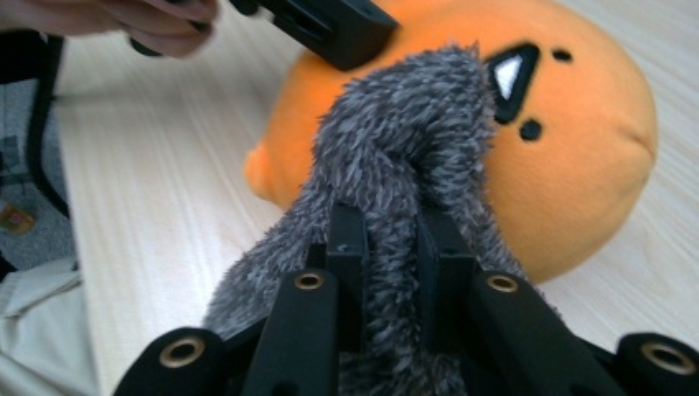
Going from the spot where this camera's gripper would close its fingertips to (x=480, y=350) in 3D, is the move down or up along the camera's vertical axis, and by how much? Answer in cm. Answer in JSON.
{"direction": "down", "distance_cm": 2.1}

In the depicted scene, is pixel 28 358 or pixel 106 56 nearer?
pixel 28 358

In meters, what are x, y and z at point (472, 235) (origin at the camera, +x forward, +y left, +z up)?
(0.091, -0.031, -0.009)

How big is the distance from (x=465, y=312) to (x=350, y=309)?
23 millimetres

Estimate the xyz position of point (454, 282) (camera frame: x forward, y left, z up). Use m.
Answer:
(0.071, -0.021, -0.017)

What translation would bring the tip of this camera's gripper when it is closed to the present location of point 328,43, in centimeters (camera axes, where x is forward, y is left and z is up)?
(1.2, 1.6, 6.0)

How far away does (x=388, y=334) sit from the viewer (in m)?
0.079

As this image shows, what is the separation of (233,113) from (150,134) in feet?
0.172

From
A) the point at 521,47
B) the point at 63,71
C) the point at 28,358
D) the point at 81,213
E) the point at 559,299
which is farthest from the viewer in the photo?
the point at 63,71

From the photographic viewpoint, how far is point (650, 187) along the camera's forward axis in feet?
0.621

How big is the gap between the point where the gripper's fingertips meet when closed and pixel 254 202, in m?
0.102

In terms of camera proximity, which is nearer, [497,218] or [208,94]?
[497,218]

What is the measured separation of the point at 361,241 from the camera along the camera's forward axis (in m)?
0.076

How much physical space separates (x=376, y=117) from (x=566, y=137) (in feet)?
0.221

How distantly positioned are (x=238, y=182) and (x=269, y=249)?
0.381ft

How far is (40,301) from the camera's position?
0.271 meters

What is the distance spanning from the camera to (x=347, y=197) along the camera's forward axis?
89mm

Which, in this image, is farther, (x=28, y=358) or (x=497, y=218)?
(x=28, y=358)

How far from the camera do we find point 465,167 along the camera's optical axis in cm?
8.9

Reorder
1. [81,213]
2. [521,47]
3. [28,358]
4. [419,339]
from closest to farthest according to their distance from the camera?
[419,339], [521,47], [81,213], [28,358]

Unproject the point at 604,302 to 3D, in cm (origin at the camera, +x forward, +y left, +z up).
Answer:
(15.8, -11.3, -4.7)

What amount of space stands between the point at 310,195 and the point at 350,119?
22 millimetres

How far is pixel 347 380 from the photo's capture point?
77 mm

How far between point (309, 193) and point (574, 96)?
0.295 ft

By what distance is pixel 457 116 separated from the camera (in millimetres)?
86

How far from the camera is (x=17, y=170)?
109.1cm

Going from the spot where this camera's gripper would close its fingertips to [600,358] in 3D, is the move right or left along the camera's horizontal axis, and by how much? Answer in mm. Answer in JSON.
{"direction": "right", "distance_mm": 33}
